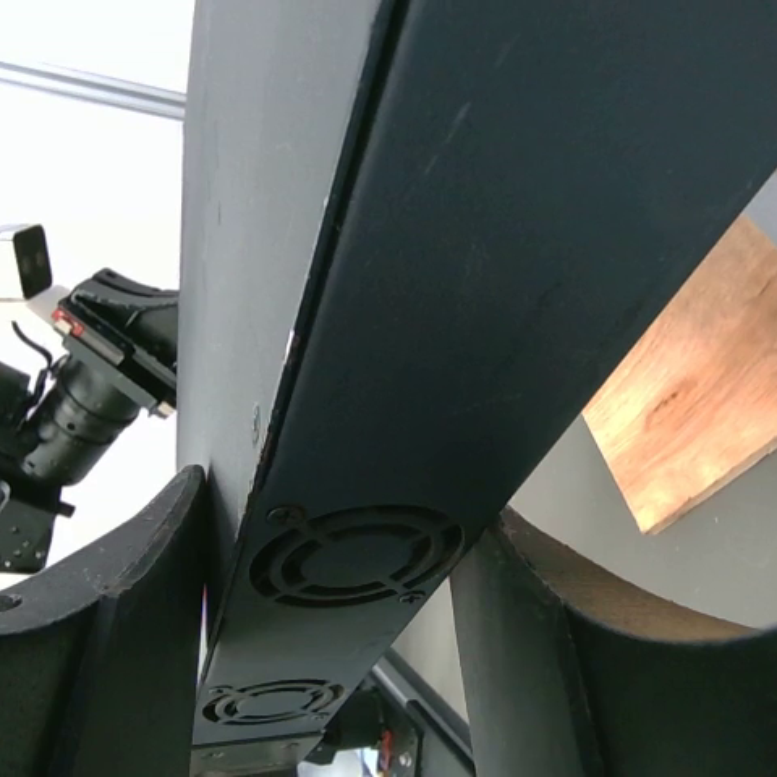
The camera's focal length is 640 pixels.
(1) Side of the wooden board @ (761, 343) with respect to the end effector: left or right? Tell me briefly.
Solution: I'd say right.
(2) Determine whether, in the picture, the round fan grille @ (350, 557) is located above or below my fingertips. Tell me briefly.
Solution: The round fan grille @ (350, 557) appears below the fingertips in the picture.
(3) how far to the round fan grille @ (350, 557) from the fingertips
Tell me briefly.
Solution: roughly 4.2 centimeters
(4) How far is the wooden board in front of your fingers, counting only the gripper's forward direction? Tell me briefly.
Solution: I'd say 15.8 centimeters.
